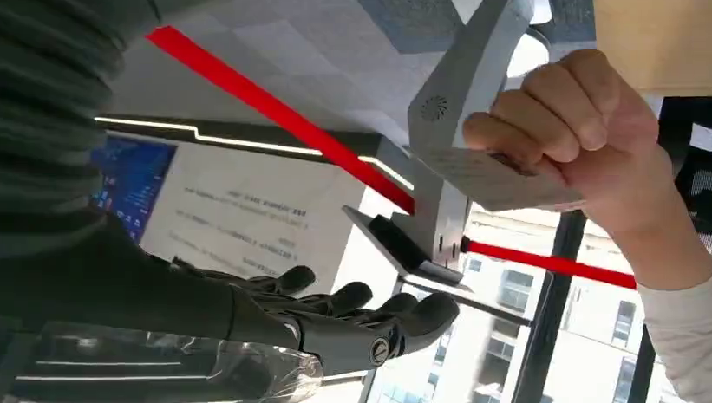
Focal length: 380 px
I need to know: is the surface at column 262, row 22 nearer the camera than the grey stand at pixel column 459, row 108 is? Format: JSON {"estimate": false}
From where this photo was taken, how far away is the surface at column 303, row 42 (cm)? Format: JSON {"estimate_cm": 204.8}
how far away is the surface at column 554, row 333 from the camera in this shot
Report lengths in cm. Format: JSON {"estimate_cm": 283.0}
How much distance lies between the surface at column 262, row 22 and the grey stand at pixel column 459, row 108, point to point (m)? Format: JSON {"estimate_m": 1.370}
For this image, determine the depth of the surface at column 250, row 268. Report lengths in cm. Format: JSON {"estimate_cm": 319.2}
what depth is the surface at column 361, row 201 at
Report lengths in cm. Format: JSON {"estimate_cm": 289.9}
